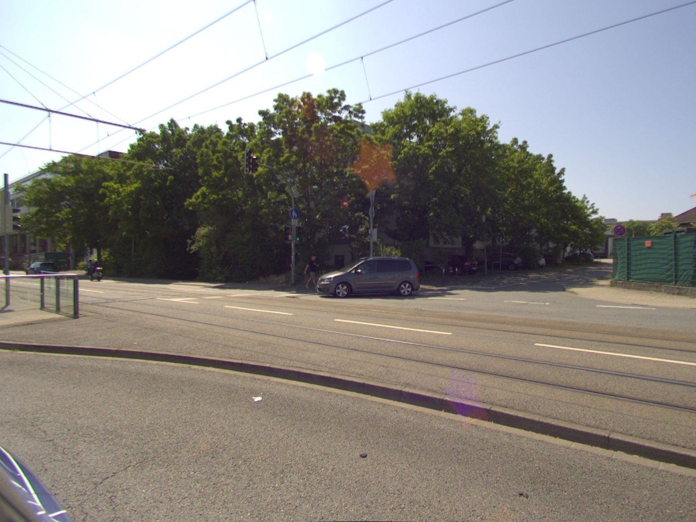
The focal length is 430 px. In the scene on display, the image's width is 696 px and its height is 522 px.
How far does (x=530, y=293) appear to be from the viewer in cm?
1841

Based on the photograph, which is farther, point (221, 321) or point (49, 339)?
point (221, 321)

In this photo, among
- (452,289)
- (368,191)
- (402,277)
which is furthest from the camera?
(368,191)

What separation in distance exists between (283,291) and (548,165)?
78.1ft

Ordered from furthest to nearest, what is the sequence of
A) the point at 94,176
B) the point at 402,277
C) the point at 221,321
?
the point at 94,176 > the point at 402,277 > the point at 221,321

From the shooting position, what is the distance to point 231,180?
27.0m

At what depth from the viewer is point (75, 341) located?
8.02m

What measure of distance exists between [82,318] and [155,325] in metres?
2.78

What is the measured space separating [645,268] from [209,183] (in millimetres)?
25292

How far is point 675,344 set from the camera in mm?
7032

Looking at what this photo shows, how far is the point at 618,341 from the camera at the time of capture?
24.0 feet

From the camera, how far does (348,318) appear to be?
10.4m

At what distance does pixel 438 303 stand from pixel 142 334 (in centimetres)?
996

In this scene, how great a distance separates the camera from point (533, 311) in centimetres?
1270

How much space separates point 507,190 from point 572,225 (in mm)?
21924

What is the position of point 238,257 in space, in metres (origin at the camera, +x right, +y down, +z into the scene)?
(-7.21, -0.21, 28.91)

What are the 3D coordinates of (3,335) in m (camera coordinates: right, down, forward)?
(-6.63, 1.39, 8.66)

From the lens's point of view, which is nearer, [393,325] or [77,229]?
[393,325]

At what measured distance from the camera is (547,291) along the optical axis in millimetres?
19335

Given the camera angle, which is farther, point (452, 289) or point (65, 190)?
point (65, 190)

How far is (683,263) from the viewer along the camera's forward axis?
15.1 meters

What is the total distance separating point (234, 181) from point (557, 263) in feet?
125

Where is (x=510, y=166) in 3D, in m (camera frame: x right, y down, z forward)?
(10.69, -6.03, 27.96)
